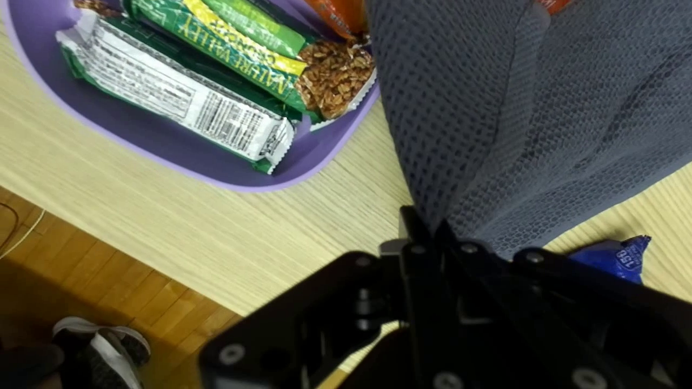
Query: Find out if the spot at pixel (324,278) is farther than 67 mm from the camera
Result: Yes.
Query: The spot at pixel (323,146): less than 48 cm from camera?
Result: Yes.
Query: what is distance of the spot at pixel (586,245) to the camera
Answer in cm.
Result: 32.2
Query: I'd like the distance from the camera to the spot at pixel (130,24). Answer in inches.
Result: 8.0
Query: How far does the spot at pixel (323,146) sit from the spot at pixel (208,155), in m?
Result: 0.073
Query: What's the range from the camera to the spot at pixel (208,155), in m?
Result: 0.249
